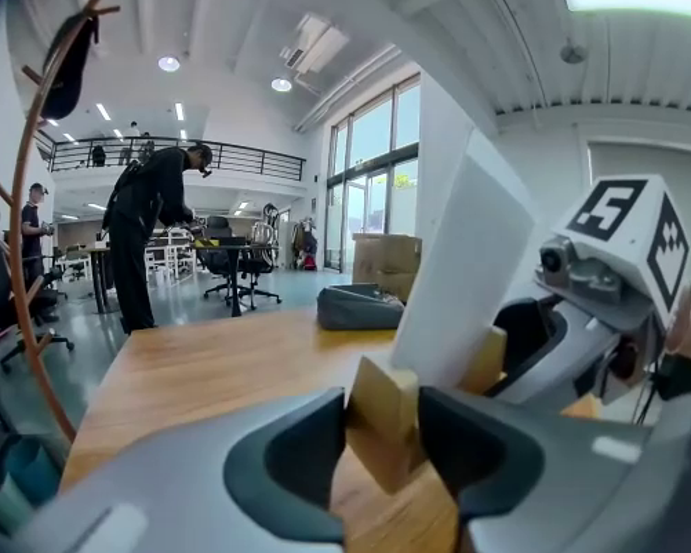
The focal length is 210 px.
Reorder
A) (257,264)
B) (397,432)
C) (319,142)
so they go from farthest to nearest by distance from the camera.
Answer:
(319,142)
(257,264)
(397,432)

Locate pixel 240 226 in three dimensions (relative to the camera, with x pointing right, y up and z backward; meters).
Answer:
(-2.876, 1.353, -5.497)

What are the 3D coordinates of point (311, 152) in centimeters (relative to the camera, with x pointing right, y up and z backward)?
(-110.9, 369.9, -582.0)

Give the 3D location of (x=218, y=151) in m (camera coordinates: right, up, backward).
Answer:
(-3.511, 3.367, -4.917)

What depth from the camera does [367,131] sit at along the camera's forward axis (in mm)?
4484

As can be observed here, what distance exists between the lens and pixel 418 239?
2.565 m

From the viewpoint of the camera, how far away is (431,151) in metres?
2.853

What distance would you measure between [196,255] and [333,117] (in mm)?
5164

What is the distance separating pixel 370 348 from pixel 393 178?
13.589 ft

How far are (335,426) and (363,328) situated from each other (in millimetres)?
624

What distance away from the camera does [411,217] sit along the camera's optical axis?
3.620 m

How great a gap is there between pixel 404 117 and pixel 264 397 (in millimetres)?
4906

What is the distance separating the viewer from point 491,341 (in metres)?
0.102

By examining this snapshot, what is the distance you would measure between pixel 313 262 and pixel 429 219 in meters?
3.278

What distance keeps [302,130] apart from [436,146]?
4.656m

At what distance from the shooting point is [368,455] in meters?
0.089

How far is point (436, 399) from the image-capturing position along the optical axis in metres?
0.069

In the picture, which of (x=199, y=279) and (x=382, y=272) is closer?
(x=382, y=272)

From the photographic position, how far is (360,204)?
15.963 ft

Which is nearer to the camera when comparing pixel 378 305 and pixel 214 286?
pixel 378 305

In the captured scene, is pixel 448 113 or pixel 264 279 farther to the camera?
pixel 264 279

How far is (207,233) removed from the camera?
267.4 centimetres

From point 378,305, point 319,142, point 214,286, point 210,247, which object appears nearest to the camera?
point 378,305
